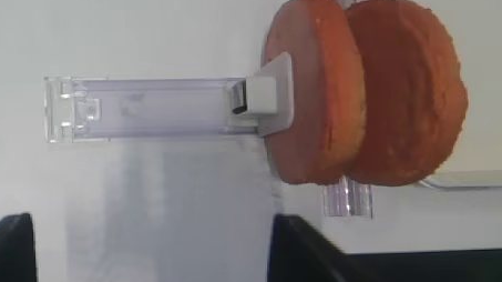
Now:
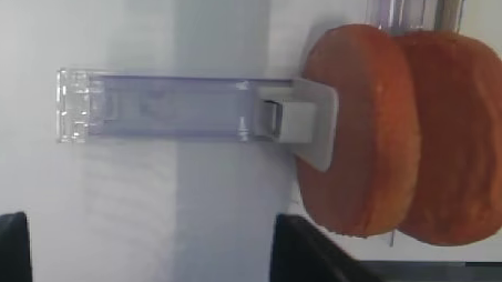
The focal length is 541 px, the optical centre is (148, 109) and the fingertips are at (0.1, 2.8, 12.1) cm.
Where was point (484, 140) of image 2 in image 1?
[418, 61]
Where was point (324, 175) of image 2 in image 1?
[288, 132]
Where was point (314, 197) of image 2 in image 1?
[281, 157]
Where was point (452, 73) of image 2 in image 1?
[383, 21]
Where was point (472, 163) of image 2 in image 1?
[414, 84]
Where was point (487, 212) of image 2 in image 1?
[436, 124]
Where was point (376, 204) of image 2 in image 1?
[333, 134]
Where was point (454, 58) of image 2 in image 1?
[382, 10]
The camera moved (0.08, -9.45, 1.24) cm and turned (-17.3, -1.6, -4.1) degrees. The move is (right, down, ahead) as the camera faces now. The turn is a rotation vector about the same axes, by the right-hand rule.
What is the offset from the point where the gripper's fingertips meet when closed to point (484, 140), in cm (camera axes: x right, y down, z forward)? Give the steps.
In image 1: (418, 61)
Lens distortion: small
Without the rotation = (418, 61) rotated by (17.3, 1.6, 4.1) degrees = (467, -93)
Parallax in y = -93 − 140 = -233 px
Pixels from centre = -93 − 109 = -202 px
Depth = (focal length × move down − pixels from centre × move ahead) / parallax = (541 × (-9.45) − (-202) × 1.24) / (-233) = (-5112.45 − (-250.48)) / (-233) = -4861.97 / (-233) = 20.9 cm
Right of the camera ≈ 12.8 cm
Down from the camera ≈ 1.2 cm
Offset = (right, down, depth) − fingertips = (12.8, 1.2, 20.9) − (0.1, 2.8, 12.1) = (12.7, -1.6, 8.8) cm
Between the fingers? no
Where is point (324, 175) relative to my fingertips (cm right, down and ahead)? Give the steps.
In image 1: (288, 132)
Lens distortion: small
Without the rotation = (288, 132) rotated by (17.3, 1.6, 4.1) degrees = (313, -24)
Parallax in y = -24 − 175 = -199 px
Pixels from centre = -24 − 109 = -133 px
Depth = (focal length × move down − pixels from centre × move ahead) / parallax = (541 × (-9.45) − (-133) × 1.24) / (-199) = (-5112.45 − (-164.92)) / (-199) = -4947.53 / (-199) = 24.9 cm
Right of the camera = (x − centre x) × depth / focal length = (324 − 148) × 24.9 / 541 = 8.1 cm
Down from the camera = (y − centre y) × depth / focal length = (175 − 109) × 24.9 / 541 = 3.0 cm
Offset = (right, down, depth) − fingertips = (8.1, 3.0, 24.9) − (0.1, 2.8, 12.1) = (8.0, 0.2, 12.8) cm
Between the fingers? no
